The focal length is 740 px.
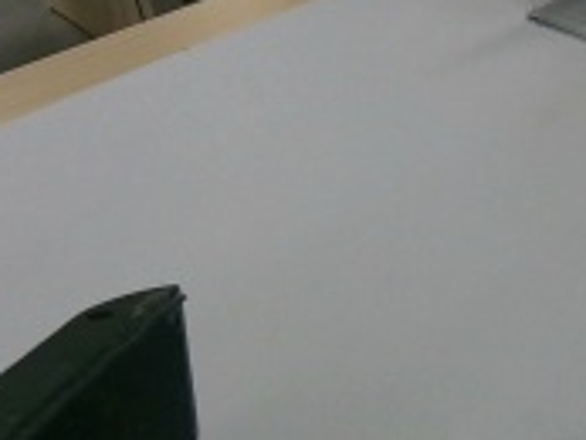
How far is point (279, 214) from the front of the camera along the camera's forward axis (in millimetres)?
316

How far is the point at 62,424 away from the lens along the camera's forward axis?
72mm

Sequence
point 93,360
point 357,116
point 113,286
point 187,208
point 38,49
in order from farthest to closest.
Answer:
1. point 38,49
2. point 357,116
3. point 187,208
4. point 113,286
5. point 93,360

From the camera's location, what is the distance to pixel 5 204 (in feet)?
1.138

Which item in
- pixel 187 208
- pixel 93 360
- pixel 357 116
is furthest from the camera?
pixel 357 116

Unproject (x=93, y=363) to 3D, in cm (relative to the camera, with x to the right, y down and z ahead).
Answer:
(-1.9, 1.5, 7.9)

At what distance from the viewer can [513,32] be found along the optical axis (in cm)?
41.9

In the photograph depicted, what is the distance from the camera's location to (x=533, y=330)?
24.5cm

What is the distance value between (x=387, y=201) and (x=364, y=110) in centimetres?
7.6

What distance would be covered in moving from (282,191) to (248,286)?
59 mm

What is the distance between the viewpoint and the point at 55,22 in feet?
7.084

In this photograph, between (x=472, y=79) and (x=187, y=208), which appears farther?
(x=472, y=79)

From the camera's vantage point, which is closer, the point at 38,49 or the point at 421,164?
the point at 421,164

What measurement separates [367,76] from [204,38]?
140mm

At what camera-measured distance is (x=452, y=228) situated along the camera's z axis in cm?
29.4

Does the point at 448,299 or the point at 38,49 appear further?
the point at 38,49

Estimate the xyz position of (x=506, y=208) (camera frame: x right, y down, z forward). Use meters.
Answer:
(0.089, -0.005, 0.299)

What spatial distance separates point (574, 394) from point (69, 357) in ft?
0.607

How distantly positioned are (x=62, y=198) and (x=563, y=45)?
27.0 centimetres

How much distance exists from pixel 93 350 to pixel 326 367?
175 mm

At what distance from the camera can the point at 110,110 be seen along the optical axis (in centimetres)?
40.1

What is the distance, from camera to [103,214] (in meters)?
0.332

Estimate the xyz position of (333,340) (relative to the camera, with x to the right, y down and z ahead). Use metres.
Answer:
(0.015, 0.042, 0.257)
